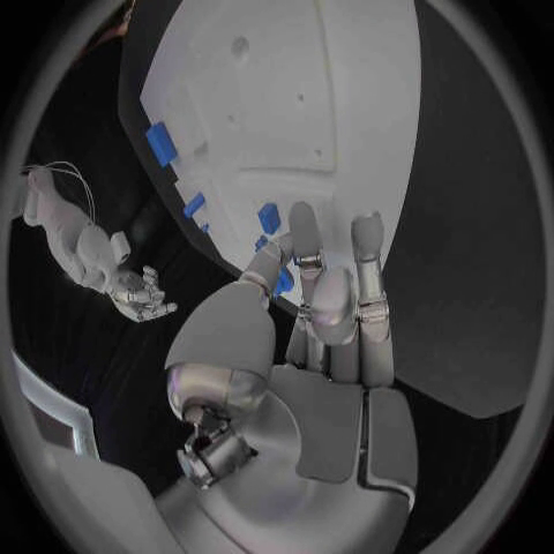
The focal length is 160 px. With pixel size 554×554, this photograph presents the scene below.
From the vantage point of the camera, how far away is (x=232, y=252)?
12.92 inches

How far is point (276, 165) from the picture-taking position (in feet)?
0.388

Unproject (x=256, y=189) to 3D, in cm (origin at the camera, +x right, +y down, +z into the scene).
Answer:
(-2.4, -7.4, 15.5)

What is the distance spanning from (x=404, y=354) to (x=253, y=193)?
0.288m

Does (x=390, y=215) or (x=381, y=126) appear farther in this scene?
(x=390, y=215)

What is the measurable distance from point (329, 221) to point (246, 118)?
0.099 metres

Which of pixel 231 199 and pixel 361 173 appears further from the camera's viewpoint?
pixel 231 199

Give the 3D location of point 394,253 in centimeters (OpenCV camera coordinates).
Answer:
(10.1, -1.7, 11.7)

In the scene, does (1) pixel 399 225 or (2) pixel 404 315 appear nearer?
(1) pixel 399 225

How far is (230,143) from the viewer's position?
0.131 metres

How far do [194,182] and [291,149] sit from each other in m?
0.201

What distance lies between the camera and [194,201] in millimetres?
212

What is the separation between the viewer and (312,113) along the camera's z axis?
76 mm

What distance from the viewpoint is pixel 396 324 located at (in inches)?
6.69

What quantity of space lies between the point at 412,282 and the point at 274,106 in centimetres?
16.7

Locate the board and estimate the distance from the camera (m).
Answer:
(313, 104), 0.072 m

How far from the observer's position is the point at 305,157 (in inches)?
3.93

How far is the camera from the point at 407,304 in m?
0.137
